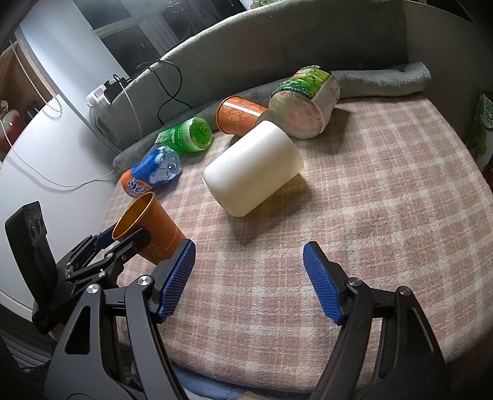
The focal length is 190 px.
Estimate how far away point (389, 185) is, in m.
0.163
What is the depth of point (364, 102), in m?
0.244
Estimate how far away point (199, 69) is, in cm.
30.3
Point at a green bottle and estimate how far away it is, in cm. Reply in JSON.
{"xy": [192, 136], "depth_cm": 31.4}
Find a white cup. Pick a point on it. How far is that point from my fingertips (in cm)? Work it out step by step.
Where the fingertips would meet: pixel (249, 246), depth ≈ 12.9 cm
White cup: pixel (264, 158), depth ≈ 18.0 cm
Forward = object depth - fingertip depth = 18.0 - 12.9 = 5.1 cm
Right of the fingertips ≈ 1.5 cm
Down from the fingertips ≈ -7.1 cm
Total distance = √(forward² + right² + down²) = √(5.1² + 1.5² + (-7.1)²) = 8.9 cm
